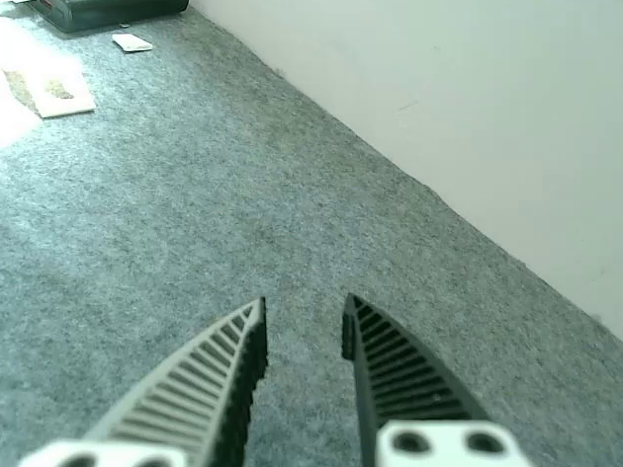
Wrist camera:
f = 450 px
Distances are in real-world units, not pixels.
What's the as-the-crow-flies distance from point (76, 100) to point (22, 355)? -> approx. 7.5 in
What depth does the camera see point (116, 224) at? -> approx. 10.2 in
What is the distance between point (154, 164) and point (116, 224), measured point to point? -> approx. 2.4 in
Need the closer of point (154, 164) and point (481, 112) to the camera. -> point (154, 164)
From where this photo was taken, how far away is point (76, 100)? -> approx. 12.3 in
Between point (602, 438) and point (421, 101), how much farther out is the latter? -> approx. 3.6 in
